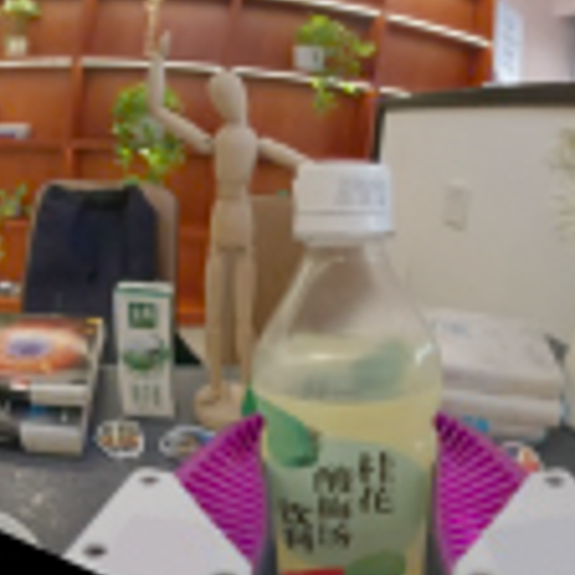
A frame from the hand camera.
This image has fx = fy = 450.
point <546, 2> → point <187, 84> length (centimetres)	241.5
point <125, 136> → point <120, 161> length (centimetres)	12.7
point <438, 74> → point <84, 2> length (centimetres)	210.6
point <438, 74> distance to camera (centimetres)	239.4
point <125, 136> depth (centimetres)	201.1
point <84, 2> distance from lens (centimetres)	177.9
